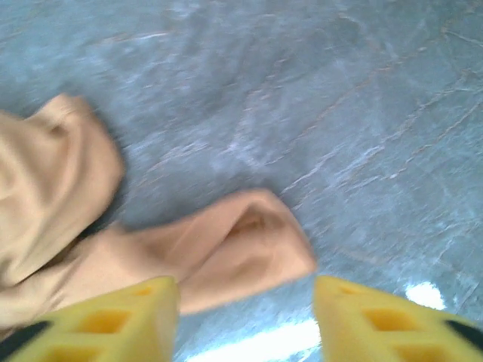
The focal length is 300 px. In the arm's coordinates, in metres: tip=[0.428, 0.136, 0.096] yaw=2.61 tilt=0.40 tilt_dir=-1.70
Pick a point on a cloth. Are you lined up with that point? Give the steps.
Cloth: pixel (244, 245)
Where the gripper would land: (265, 233)
Offset right in the image ≈ -0.012 m
Offset up in the image ≈ -0.007 m
Image right, in the arm's axes = (cos(yaw), sin(yaw)) = (cos(2.61), sin(2.61)) = (-0.862, 0.507)
Image up, in the arm's axes = (-sin(yaw), cos(yaw)) = (-0.507, -0.862)
Move = offset right · image right + offset up · image up = -0.012 · (-0.862, 0.507) + (-0.007) · (-0.507, -0.862) = (0.014, 0.000) m
Target = tip + move = (0.428, 0.136) + (0.014, 0.000) = (0.442, 0.136) m
Length of the move = √(0.014² + 0.000²) = 0.014 m
Lined up (within 0.02 m)? 0.014 < 0.02, so yes
